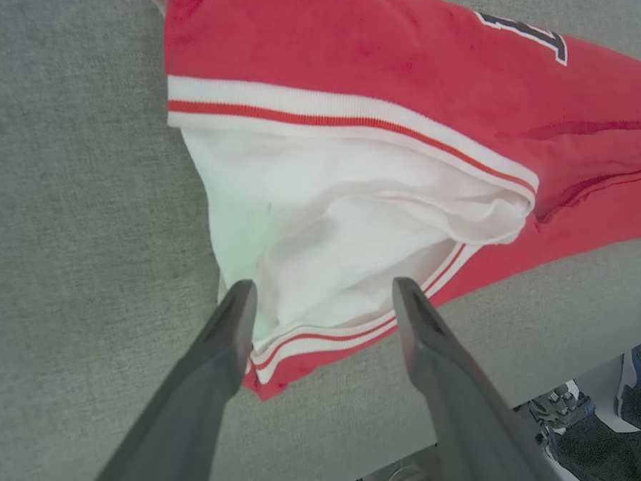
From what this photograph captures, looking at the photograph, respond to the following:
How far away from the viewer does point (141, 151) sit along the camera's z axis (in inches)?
5.98

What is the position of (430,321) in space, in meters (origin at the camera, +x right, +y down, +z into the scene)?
(0.026, 0.019, 0.083)

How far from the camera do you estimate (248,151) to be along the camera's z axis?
13.9 cm

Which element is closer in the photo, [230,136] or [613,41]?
[230,136]

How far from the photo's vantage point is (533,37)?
0.608 ft

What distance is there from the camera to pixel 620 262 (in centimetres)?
28.4

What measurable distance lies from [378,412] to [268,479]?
0.075m

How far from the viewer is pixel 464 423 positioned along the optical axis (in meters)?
0.064

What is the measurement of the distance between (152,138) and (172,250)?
50 millimetres

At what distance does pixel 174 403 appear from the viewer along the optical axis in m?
0.066

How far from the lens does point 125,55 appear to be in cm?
14.6

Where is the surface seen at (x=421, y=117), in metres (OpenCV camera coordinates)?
(0.046, -0.056, 0.157)

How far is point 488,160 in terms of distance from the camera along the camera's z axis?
0.180 m

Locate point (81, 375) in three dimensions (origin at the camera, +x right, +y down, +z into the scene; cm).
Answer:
(-10.9, 6.1, 16.2)

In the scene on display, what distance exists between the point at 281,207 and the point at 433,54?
10.2cm

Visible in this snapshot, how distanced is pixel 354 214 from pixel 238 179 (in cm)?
5.3

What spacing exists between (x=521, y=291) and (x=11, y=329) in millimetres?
293

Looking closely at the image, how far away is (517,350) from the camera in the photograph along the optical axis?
0.259 meters

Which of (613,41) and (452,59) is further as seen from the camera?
(613,41)

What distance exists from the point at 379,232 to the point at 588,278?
217mm
